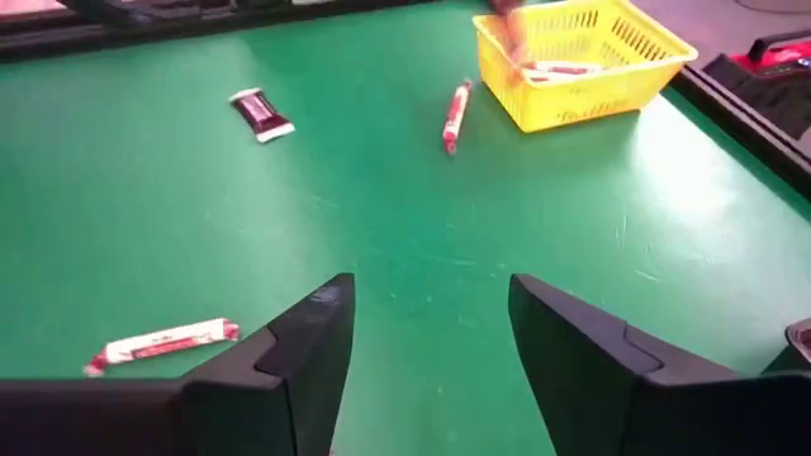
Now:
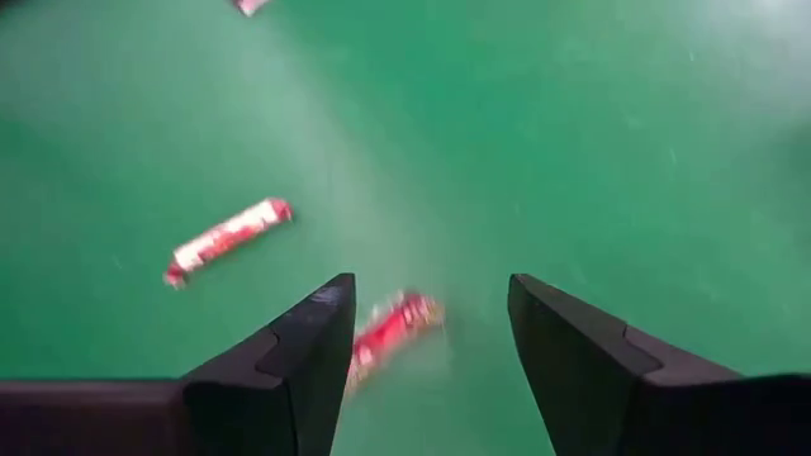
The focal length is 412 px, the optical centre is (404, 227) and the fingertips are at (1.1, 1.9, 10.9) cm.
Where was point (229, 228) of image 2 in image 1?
[172, 335]
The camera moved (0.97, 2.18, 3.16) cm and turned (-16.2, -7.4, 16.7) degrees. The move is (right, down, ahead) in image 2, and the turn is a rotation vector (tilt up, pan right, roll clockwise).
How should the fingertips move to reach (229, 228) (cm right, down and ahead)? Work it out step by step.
Match in image 1: (172, 335)
Lens distortion: small
With the camera's turn undone = (172, 335) rotated by (16.2, 7.4, -16.7) degrees = (267, 263)
Disparity in x = 267 − 229 = 38 px
Pixels from centre = 267 − 404 = -137 px
Depth = (focal length × move right − pixels from centre × move ahead) ÷ disparity = (412 × 0.97 − (-137) × 3.16) ÷ 38 = (399.64 − (-432.92)) ÷ 38 = 832.56 ÷ 38 = 21.9 cm
Right of the camera = (x − centre x) × depth ÷ focal length = (229 − 404) × 21.9 ÷ 412 = -9.3 cm
Down from the camera = (y − centre y) × depth ÷ focal length = (228 − 227) × 21.9 ÷ 412 = 0.1 cm
From the fingertips = (right, down, depth) − fingertips = (-9.3, 0.1, 21.9) − (1.1, 1.9, 10.9) = (-10.4, -1.8, 11.0) cm
Would the fingertips close on that exact spot? no
